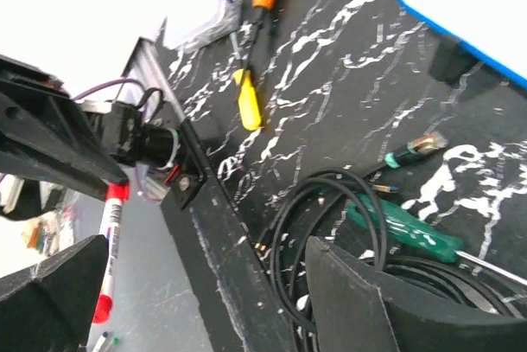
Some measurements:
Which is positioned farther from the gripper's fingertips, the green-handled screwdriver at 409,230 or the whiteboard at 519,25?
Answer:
The whiteboard
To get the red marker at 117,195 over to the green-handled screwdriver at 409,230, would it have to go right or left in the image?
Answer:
Right
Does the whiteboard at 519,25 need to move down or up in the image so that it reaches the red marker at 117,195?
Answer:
Down
